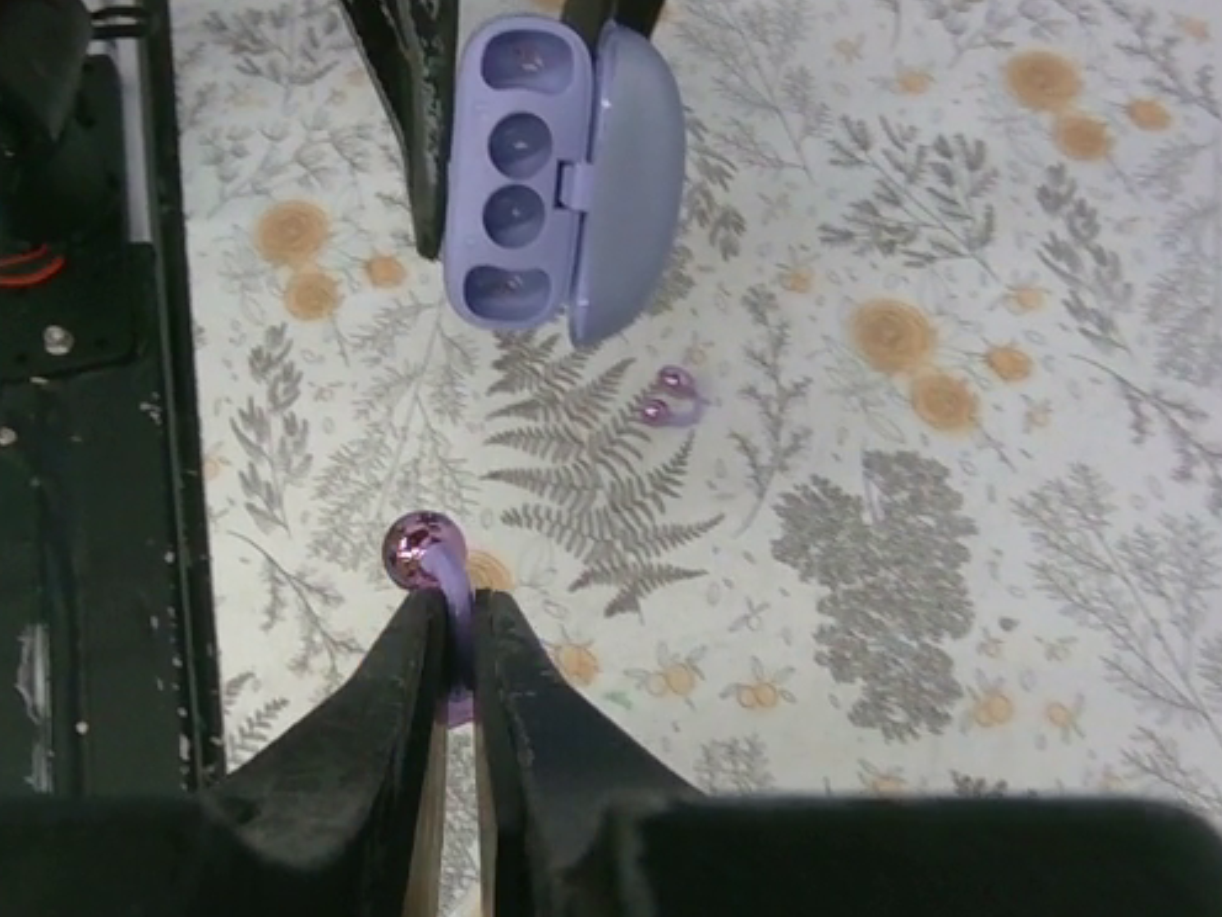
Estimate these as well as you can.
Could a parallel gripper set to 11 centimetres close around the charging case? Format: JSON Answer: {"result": true}
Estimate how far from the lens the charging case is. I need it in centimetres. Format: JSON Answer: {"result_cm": 21.5}
